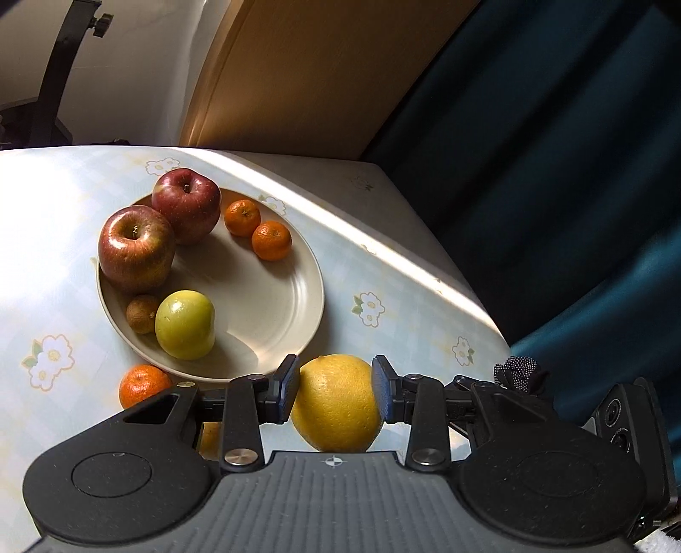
**So how far away from us is the small brown fruit near (143, 313) in this picture, in m? Leave out the unit.**
0.181

**From where this photo was taken, how far away is the large yellow citrus near (336, 404), in m? Leave out the unit.**
0.135

**Could you estimate how far the dark blue curtain near (553, 169) is from the camera, in m? Leave out the unit.**
0.387

**Quick one: depth of point (607, 292), in m? Leave out the unit.**
0.346

**How far away does the cream plate near (272, 297) sit from the point where this was shot, in m? Leave out the unit.**
0.278

**Need depth of the yellow-green apple near (185, 325) from the camera. [m] Leave out the unit.**
0.177

